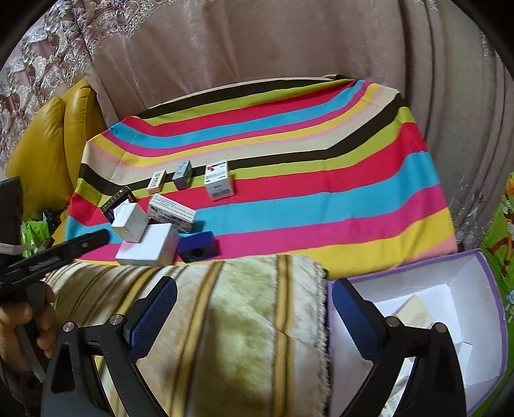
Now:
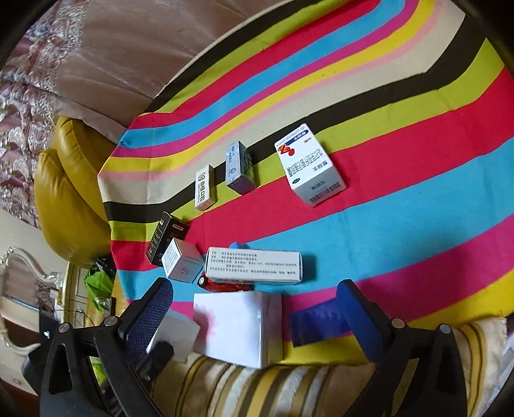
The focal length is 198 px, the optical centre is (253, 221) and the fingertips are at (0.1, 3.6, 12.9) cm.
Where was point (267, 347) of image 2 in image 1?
[162, 255]
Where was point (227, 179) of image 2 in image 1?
[173, 177]
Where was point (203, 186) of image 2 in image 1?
[156, 180]
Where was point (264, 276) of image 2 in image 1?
[175, 213]
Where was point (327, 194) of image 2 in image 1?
[222, 195]
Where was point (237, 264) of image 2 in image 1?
[165, 203]
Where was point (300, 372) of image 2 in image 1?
[172, 270]
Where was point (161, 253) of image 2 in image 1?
[113, 208]
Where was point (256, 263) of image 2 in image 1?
[174, 207]
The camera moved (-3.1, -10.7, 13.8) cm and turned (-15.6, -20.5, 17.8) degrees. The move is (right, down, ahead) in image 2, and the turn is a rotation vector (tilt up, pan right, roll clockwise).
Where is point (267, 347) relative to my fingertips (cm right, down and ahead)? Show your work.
Same point in image 1: (162, 255)
Lens distortion: too large to triangulate
Estimated depth ≈ 13.2 cm
Right of the camera ≈ 1.1 cm
Down from the camera ≈ 9.8 cm
Offset = (right, down, depth) - fingertips = (1.1, 9.8, 13.2) - (0.1, 3.6, 12.9) = (1.0, 6.2, 0.3) cm
If I closed now, would that point be between the fingertips? no
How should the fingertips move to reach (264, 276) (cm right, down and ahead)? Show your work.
Same point in image 1: (175, 213)
Lens distortion: small
Corrected for the turn = (175, 213) rotated by (15.6, 20.5, -17.8) degrees = (241, 173)
Parallax in y = 173 - 276 = -103 px
Pixels from centre = 173 - 221 = -48 px
Depth = (focal length · move down - pixels from centre · move ahead) / parallax = (198 · (-10.7) - (-48) · 13.8) / (-103) = (-2118.6 - (-662.4)) / (-103) = -1456.2 / (-103) = 14.1 cm
Right of the camera ≈ 0.8 cm
Down from the camera ≈ 4.1 cm
Offset = (right, down, depth) - fingertips = (0.8, 4.1, 14.1) - (0.1, 3.6, 12.9) = (0.7, 0.5, 1.2) cm
If I closed now, would that point be between the fingertips? maybe
